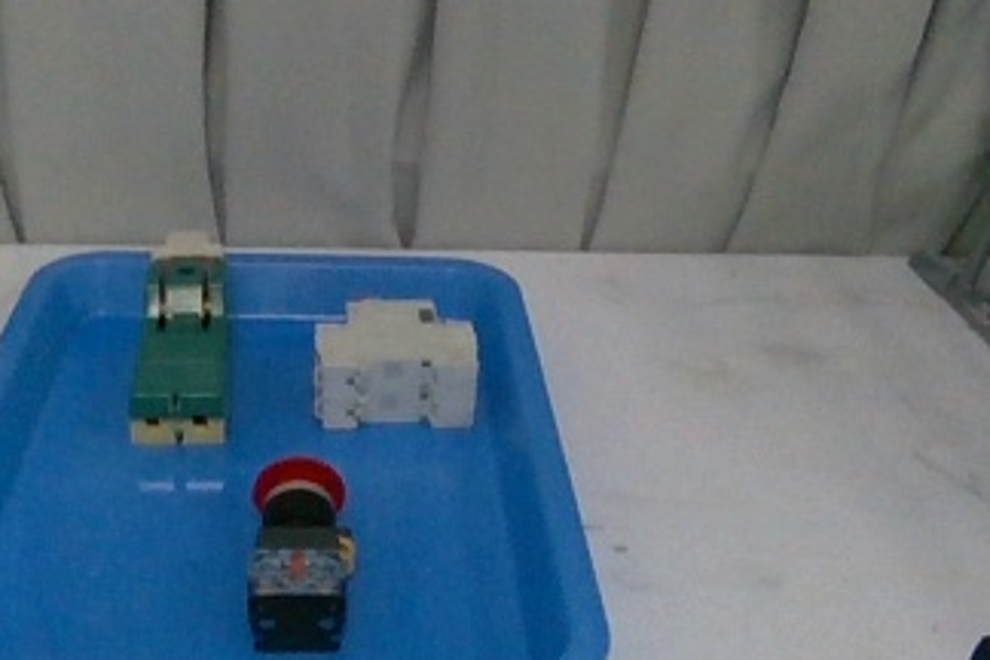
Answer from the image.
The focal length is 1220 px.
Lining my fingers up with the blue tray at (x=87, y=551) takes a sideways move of 4.5 inches left.
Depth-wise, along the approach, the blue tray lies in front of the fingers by 13.2 inches.
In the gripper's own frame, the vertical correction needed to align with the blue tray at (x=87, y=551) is 10.2 inches down.
